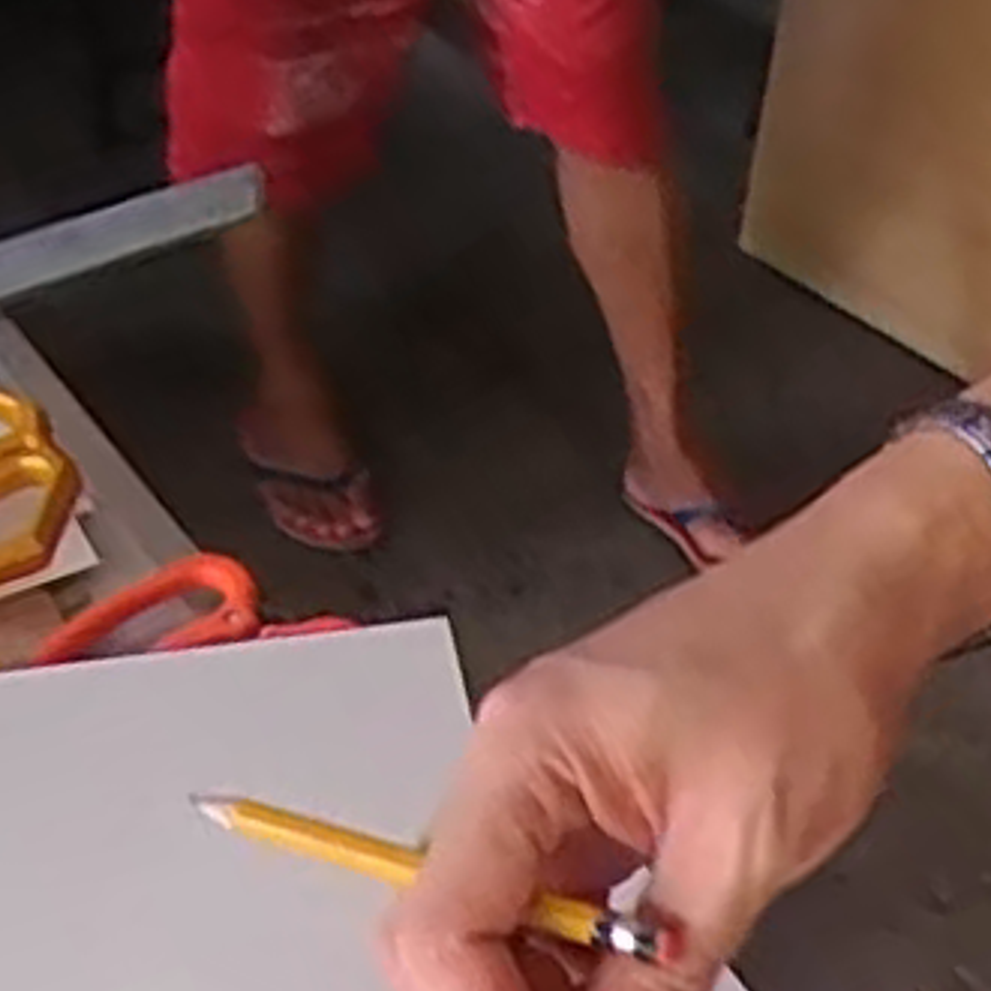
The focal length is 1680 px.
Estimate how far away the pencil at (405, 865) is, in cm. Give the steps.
Opposite edges: (197, 805), (666, 952)
True size across the line of sight ≈ 9.7 cm
Apparent size = √((666 - 197)² + (952 - 805)²) = 491 px
Depth = focal length · true size / apparent size = 1680 · 9.7 / 491 = 33.2 cm
